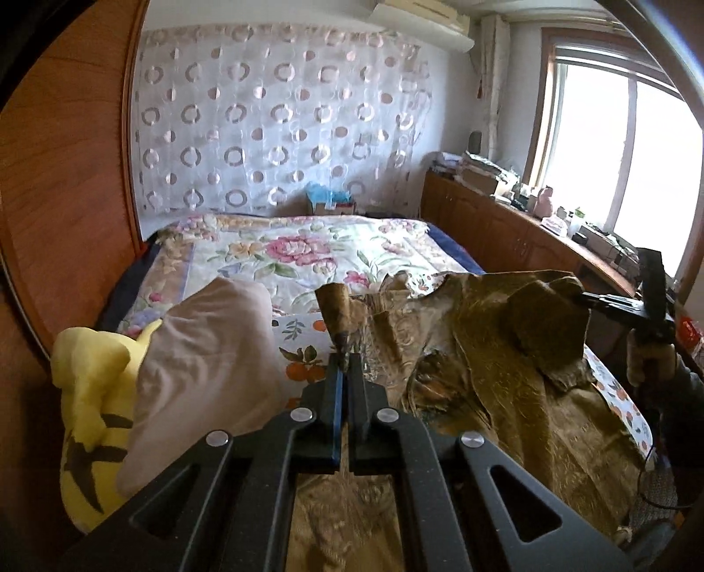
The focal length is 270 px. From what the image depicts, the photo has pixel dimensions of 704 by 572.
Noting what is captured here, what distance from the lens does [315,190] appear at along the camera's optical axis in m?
1.84

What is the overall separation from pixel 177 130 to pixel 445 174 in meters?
2.02

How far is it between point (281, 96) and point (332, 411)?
1950 mm

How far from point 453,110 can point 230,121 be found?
1759 mm

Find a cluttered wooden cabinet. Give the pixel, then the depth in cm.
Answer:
(506,220), 144.7 cm

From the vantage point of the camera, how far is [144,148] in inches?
49.54

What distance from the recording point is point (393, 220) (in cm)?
146.2

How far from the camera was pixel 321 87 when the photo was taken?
1445 mm

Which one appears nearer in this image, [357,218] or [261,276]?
[261,276]

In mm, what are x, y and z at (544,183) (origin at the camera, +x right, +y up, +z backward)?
(1516, 864, -1517)

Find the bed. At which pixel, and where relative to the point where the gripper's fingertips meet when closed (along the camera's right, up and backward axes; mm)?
(282, 260), offset (-230, 172, -853)

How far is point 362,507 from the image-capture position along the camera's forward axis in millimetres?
164

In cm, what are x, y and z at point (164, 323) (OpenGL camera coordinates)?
(-20.2, -2.9, -25.8)

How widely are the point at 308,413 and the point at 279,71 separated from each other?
6.499 ft

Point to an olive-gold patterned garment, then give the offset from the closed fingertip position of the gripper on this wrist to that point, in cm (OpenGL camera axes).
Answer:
(493,365), offset (18.0, -4.8, -15.7)

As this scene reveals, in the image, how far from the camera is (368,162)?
1.88 meters

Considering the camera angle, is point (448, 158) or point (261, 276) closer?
point (261, 276)

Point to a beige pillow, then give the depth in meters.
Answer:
(207, 365), 0.228 meters

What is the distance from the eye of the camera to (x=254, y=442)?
67 millimetres

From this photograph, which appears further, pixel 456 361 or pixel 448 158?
pixel 448 158

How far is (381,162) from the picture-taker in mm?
1905
